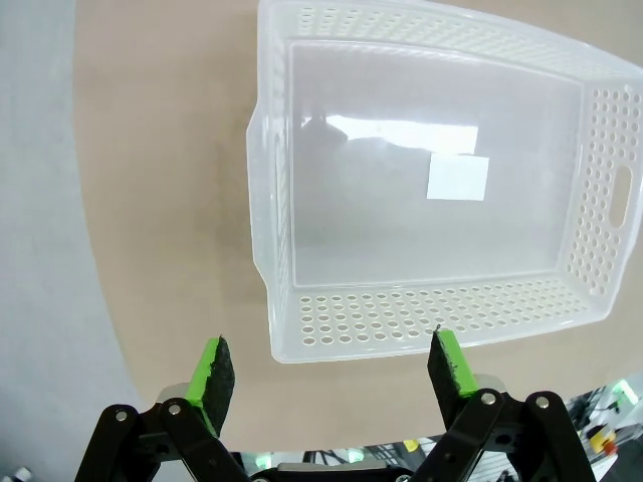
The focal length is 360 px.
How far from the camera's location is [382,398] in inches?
13.64

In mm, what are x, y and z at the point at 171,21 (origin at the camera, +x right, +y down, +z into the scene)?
(-105, -157, 205)

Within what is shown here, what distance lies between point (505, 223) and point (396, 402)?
0.21 meters

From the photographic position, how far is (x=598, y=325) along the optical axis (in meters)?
0.35

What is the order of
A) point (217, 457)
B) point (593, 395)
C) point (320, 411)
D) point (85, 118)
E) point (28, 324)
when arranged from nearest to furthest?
point (217, 457), point (85, 118), point (320, 411), point (593, 395), point (28, 324)

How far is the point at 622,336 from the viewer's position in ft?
1.21

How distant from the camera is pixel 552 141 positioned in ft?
0.85

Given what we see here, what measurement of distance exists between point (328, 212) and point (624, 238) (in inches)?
9.90

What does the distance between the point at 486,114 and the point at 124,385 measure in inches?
59.95

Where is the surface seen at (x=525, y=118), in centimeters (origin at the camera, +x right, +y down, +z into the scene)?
(16.7, -10.4, 25.2)

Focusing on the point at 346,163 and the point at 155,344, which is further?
the point at 155,344

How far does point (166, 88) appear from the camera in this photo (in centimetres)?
22.4

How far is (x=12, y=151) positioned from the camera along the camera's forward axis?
0.76m

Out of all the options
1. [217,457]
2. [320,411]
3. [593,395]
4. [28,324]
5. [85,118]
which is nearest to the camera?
[217,457]

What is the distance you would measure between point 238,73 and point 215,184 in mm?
81

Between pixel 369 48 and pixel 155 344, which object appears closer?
pixel 369 48

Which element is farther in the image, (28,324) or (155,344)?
(28,324)

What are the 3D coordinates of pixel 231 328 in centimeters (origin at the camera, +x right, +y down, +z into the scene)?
(-7.7, 7.1, 30.0)

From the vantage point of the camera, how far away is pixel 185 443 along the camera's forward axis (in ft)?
0.27

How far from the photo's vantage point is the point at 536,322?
0.25 m

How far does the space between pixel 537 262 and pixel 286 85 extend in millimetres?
271

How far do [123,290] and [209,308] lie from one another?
0.08m

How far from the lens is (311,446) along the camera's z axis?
0.37 meters
